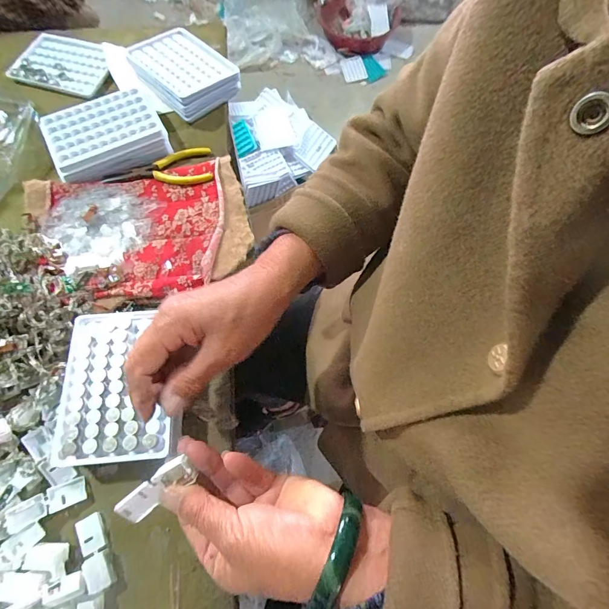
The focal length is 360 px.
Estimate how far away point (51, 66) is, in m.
0.491
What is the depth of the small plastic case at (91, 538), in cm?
29.2
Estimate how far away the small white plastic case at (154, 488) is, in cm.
24.3
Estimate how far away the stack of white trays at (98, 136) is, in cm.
42.9
